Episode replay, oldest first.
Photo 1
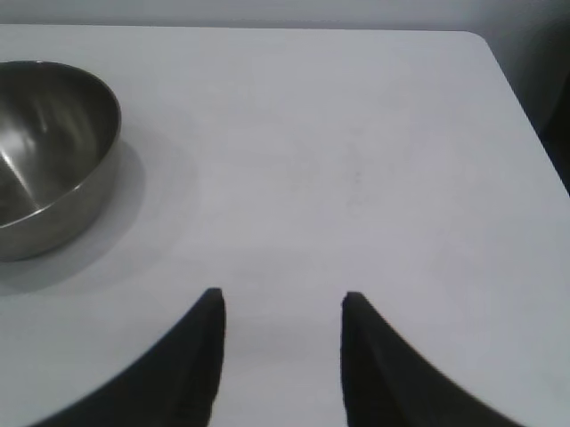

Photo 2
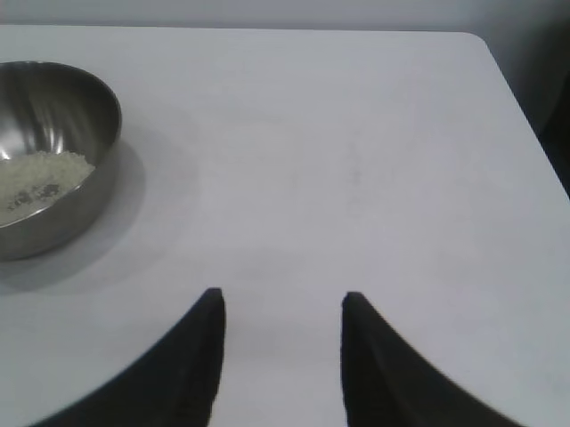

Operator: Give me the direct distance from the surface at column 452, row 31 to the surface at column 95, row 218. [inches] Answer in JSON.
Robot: {"value_in": 14}
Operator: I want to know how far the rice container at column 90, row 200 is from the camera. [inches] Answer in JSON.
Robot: {"value_in": 9}
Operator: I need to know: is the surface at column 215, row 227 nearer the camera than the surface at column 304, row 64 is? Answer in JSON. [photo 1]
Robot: {"value": true}
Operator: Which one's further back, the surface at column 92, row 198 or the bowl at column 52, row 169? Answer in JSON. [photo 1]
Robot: {"value": "bowl at column 52, row 169"}
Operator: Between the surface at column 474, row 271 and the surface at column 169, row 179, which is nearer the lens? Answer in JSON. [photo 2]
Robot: {"value": "surface at column 474, row 271"}
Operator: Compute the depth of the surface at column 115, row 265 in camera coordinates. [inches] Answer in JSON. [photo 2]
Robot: {"value_in": 10}
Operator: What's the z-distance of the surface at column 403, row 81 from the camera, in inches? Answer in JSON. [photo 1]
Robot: {"value_in": 14}
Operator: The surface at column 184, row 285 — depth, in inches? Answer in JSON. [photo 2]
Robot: {"value_in": 10}
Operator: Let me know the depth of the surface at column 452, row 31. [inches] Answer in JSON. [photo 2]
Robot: {"value_in": 17}
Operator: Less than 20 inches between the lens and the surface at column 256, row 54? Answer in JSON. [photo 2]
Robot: {"value": true}
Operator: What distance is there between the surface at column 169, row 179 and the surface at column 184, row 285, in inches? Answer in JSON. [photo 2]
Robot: {"value_in": 3}
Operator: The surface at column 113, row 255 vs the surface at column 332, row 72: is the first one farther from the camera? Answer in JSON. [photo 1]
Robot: {"value": false}
